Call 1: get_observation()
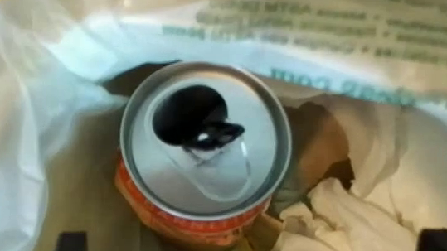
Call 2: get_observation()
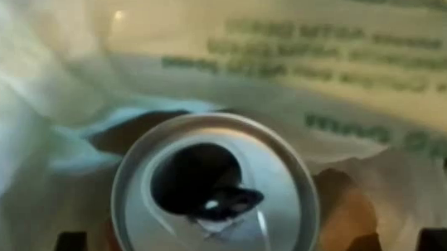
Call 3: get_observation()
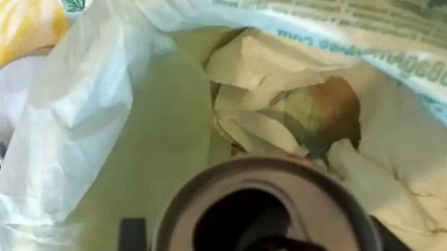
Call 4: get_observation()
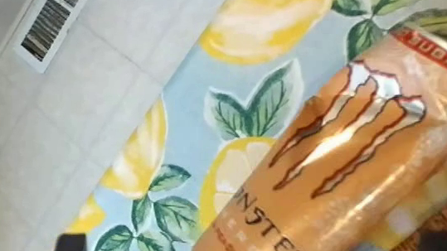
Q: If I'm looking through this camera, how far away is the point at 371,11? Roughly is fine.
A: The point at 371,11 is at a depth of 33 centimeters.
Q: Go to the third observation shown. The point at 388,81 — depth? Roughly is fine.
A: Seen from the camera, the point at 388,81 lies at a depth of 38 centimeters.
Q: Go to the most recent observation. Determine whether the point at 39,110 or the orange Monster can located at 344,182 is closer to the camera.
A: Looking at the point at 39,110 and the orange Monster can located at 344,182, the camera sits closer to the orange Monster can located at 344,182.
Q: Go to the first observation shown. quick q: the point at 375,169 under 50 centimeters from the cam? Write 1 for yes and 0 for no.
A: 1
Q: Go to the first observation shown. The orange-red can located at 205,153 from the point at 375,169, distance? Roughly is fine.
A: The point at 375,169 lies at a distance from the orange-red can located at 205,153 of about 14 centimeters.
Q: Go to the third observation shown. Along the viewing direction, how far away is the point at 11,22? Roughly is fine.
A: The point at 11,22 has a depth from the camera of 47 centimeters.
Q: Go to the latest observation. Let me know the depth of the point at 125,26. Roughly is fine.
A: In camera coordinates, the point at 125,26 has a depth of 132 centimeters.
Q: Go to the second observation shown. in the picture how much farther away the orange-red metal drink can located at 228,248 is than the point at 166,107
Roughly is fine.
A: From the viewpoint, the orange-red metal drink can located at 228,248 is farther than the point at 166,107 by approximately 4 centimeters.
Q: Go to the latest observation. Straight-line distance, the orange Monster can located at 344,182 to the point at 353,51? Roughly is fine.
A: From the orange Monster can located at 344,182 to the point at 353,51 it is 9 centimeters.
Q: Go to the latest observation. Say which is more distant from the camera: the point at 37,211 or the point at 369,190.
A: Seen from the camera, of the point at 37,211 and the point at 369,190 the further one is the point at 37,211.
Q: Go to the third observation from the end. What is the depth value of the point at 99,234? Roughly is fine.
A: The z-distance from the camera to the point at 99,234 is 16 centimeters.
